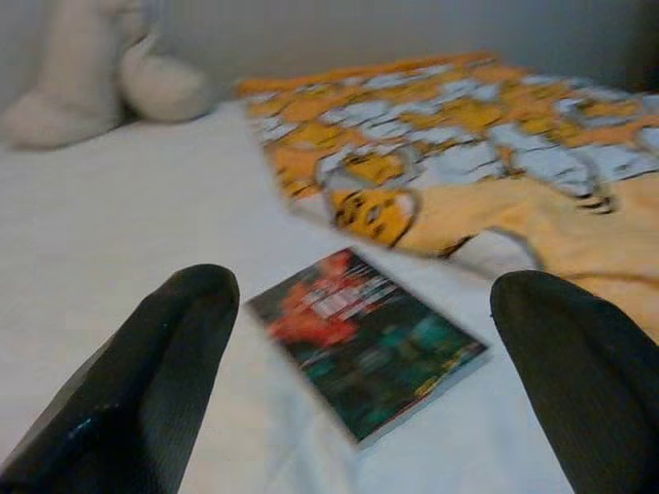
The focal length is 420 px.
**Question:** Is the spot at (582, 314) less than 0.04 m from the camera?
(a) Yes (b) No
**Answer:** b

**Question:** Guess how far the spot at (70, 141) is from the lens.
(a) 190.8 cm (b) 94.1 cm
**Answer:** b

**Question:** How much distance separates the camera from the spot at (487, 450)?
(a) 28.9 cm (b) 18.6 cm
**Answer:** a

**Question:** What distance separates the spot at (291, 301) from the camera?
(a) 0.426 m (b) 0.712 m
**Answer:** a

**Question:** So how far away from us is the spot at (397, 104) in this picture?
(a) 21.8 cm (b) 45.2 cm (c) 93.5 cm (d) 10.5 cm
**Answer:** c

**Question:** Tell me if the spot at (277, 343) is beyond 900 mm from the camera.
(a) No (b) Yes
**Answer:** a

